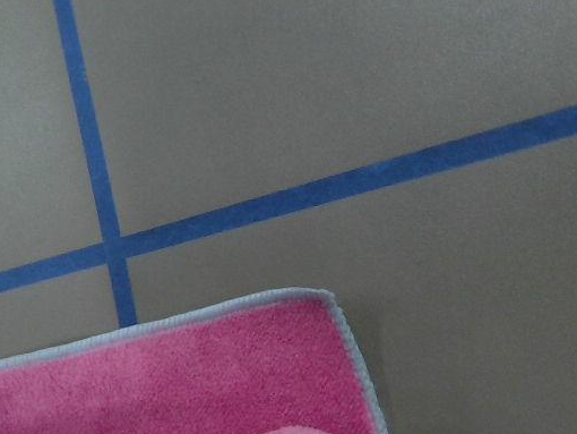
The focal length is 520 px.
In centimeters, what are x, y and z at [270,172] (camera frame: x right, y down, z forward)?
(-0.7, -1.9, 22.0)

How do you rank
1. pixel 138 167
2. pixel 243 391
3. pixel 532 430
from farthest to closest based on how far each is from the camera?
pixel 138 167
pixel 243 391
pixel 532 430

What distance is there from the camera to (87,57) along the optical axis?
0.251 m

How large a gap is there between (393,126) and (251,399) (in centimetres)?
12.4

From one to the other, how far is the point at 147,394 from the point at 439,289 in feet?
0.434

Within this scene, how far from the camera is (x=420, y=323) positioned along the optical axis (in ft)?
0.652

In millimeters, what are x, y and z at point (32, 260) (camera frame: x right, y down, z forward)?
(-127, 21, 255)

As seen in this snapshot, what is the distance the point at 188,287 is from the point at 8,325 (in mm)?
104

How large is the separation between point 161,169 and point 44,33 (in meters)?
0.098

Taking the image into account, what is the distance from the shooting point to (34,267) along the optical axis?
0.834 ft

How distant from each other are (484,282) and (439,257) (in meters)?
0.018

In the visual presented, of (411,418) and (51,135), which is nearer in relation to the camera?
(411,418)

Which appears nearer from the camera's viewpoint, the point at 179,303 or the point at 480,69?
the point at 480,69

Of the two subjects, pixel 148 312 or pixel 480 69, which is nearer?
pixel 480 69

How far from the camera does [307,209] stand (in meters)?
0.214

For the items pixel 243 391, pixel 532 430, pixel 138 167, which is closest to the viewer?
pixel 532 430

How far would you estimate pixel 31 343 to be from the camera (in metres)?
0.253

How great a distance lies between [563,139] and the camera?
0.187 metres

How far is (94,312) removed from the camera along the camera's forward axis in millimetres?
242

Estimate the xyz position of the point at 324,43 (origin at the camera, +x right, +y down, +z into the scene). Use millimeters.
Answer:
(15, -71, 216)

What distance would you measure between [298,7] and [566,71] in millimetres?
106

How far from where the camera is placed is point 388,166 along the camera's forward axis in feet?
0.673

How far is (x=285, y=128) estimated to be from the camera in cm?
21.9
